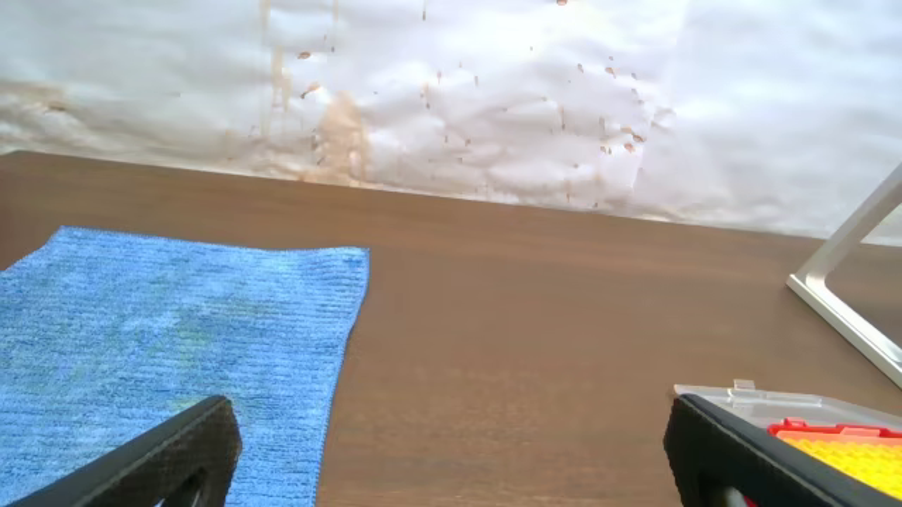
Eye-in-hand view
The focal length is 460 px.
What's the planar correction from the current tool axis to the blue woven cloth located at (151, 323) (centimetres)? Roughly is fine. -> 24 left; 13 down
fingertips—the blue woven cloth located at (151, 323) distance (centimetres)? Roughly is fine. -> 34
